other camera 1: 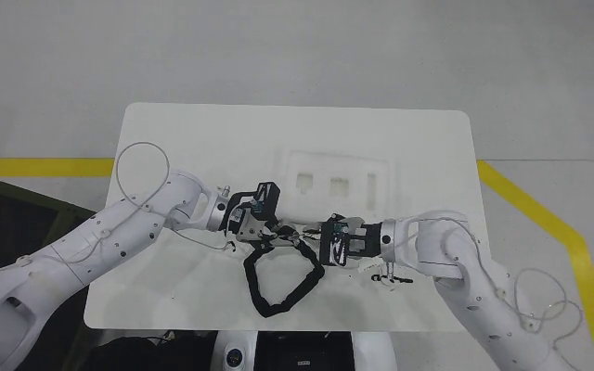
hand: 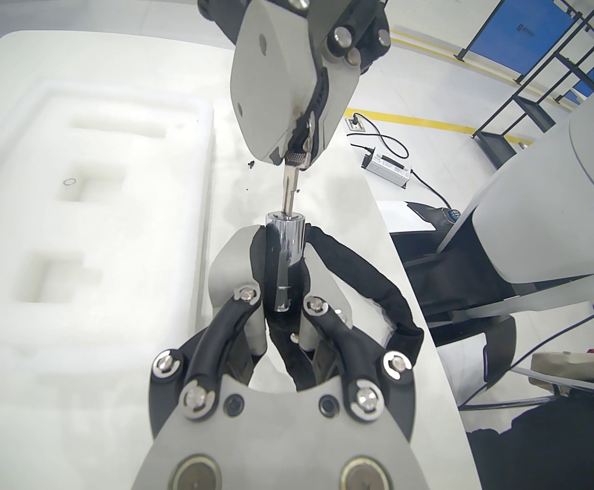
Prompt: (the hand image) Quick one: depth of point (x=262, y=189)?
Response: About 29.1 centimeters.

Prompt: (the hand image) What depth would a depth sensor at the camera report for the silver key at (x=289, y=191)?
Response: About 10.5 centimeters.

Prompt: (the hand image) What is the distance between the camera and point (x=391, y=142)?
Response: About 147.3 centimeters.

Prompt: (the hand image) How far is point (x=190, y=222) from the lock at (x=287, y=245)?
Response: About 13.0 centimeters.

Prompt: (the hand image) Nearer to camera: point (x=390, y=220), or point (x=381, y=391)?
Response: Point (x=381, y=391).

